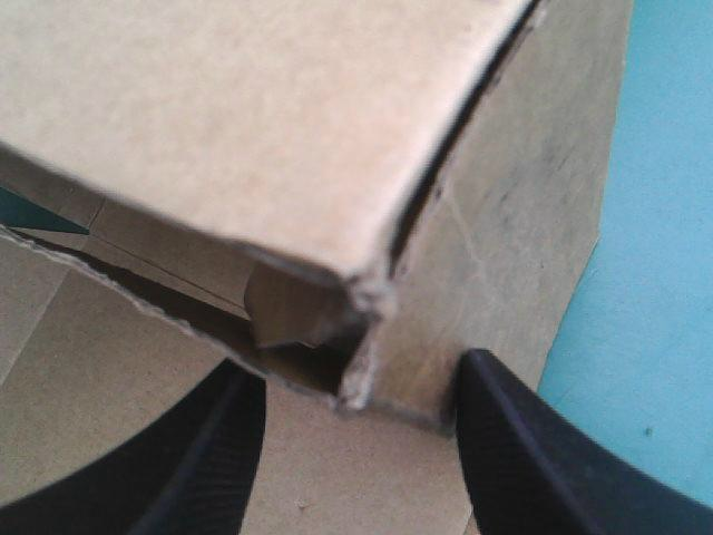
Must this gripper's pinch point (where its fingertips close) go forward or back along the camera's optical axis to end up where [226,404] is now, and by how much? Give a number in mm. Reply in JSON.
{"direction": "back", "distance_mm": 30}

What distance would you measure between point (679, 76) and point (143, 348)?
30.9cm

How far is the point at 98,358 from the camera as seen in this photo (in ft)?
1.04

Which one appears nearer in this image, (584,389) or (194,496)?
(194,496)

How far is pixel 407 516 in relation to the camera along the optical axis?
0.24 meters

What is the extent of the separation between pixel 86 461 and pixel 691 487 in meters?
0.28

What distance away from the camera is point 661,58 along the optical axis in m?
0.27

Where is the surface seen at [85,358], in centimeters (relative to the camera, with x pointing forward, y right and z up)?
(32.0, -15.6, -6.7)

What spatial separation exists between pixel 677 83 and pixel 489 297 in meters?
0.21

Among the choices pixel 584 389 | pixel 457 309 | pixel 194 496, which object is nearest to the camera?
pixel 194 496

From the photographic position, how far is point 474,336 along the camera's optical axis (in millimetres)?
118

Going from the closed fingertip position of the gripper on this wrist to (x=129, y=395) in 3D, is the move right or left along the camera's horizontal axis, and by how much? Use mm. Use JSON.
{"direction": "left", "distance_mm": 124}

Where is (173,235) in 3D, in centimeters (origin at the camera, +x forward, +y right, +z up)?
(33.2, -11.0, 0.4)

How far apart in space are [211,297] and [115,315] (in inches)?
2.44

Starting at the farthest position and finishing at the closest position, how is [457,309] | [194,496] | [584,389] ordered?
[584,389] → [457,309] → [194,496]

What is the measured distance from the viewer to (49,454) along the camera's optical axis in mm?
302

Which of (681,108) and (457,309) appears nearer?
(457,309)

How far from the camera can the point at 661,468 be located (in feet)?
0.70

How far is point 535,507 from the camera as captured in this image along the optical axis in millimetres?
75

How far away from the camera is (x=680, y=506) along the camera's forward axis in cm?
6.6

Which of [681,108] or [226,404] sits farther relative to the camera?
[681,108]

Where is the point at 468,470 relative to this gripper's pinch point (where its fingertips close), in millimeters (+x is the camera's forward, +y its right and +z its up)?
(-10, 21, -14)

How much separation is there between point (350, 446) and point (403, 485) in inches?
1.16

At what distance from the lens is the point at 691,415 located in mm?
217

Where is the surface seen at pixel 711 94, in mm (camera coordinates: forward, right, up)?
(256, 164, 68)

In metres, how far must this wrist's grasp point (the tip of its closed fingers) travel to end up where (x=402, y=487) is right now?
0.14

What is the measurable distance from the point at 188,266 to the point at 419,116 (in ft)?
0.88
